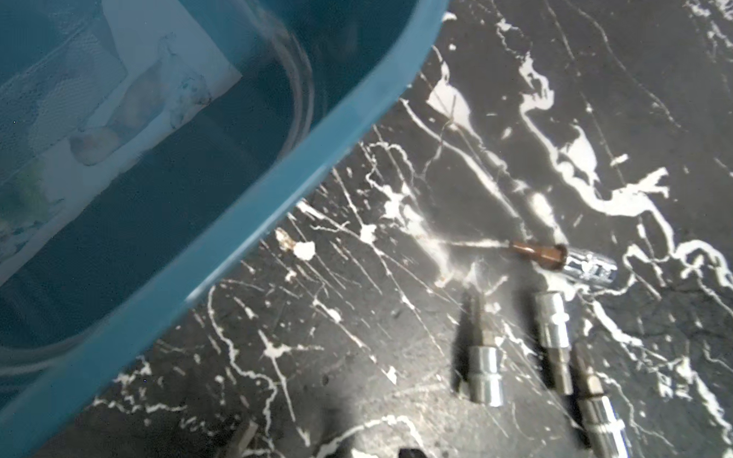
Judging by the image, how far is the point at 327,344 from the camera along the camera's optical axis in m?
0.114

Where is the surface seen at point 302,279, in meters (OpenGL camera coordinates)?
(-0.021, -0.016, -0.116)

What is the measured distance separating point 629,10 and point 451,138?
4.64 inches

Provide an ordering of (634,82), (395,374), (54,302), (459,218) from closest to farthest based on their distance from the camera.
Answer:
(54,302) → (395,374) → (459,218) → (634,82)

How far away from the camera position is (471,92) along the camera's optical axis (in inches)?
6.09

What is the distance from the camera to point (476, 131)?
15.2 cm

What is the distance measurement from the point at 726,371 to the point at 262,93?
211 mm

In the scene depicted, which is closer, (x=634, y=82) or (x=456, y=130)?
(x=456, y=130)

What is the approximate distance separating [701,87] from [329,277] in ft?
0.659

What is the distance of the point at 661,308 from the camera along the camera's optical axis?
16.5 centimetres

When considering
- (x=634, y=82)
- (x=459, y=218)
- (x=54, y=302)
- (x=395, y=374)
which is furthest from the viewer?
(x=634, y=82)

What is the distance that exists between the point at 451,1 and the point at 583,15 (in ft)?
0.215

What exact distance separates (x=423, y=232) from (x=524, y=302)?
0.046m

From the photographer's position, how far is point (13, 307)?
0.278 feet

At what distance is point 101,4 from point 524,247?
0.161 m

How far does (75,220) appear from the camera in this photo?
9.4 centimetres

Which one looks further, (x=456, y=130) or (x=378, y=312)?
(x=456, y=130)

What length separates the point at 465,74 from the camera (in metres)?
0.156

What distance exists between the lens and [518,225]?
149 millimetres

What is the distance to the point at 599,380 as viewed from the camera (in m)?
0.147

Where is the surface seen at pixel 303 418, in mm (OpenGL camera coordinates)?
(-20, -54, -107)

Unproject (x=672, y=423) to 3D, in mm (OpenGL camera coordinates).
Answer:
(117, -72, -154)
